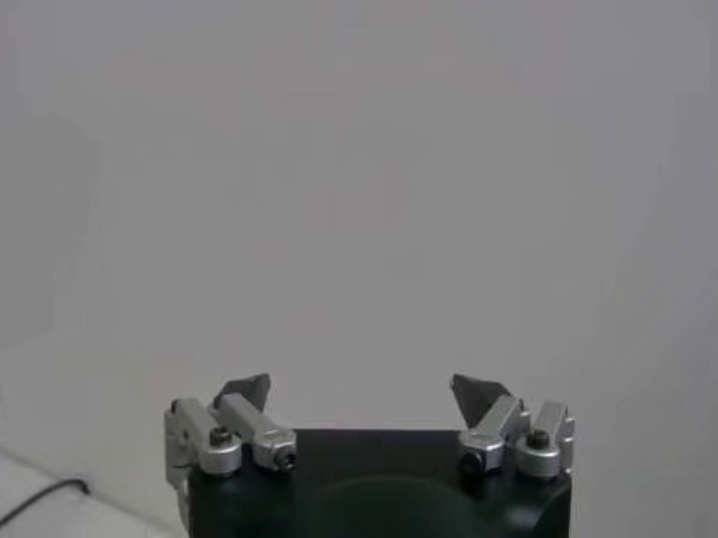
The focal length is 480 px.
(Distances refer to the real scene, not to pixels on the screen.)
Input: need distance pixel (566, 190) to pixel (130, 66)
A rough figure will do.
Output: 18 in
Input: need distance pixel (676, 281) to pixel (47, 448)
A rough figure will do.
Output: 28 in
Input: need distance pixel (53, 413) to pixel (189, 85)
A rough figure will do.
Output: 17 in
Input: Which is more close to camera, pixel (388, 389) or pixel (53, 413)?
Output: pixel (388, 389)
